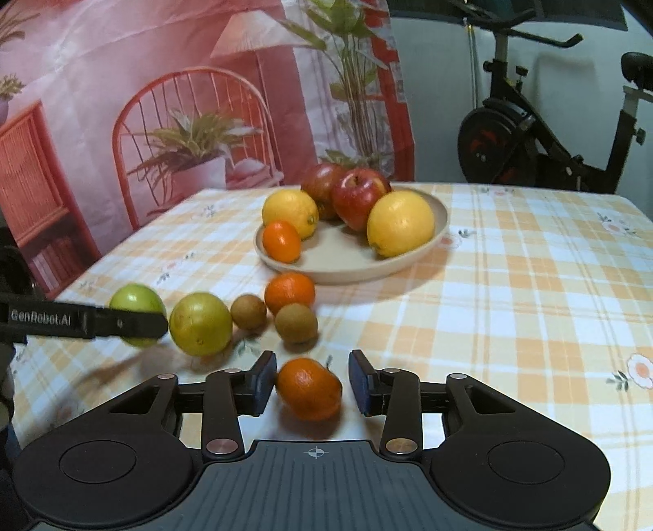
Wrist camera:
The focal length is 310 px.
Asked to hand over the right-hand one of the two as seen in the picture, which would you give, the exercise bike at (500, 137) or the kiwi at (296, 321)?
the exercise bike
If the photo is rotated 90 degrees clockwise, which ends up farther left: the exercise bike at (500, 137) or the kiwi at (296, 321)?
the kiwi
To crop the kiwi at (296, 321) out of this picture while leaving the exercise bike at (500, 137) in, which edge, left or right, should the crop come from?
left
